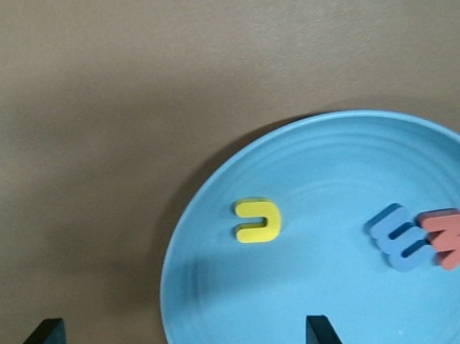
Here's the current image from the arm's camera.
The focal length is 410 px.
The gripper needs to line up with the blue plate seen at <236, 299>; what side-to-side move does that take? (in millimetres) Right: 25 mm
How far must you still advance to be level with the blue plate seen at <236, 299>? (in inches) Around 2.8 in
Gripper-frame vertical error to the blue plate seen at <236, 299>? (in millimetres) Down: 22 mm
